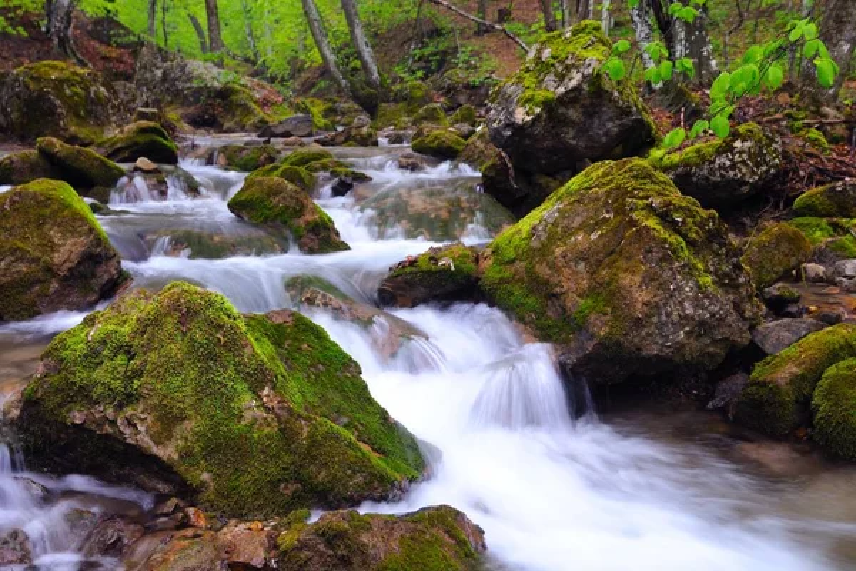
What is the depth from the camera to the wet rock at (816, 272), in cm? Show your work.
Edges: (802, 272), (827, 272)
Physical span across the line of sight ~ 27.5 cm
Apparent span = 827 - 802 = 25 px
Focal length ~ 600 px
Depth = focal length * physical span / apparent span = 600 * 27.5 / 25 = 660.0 cm
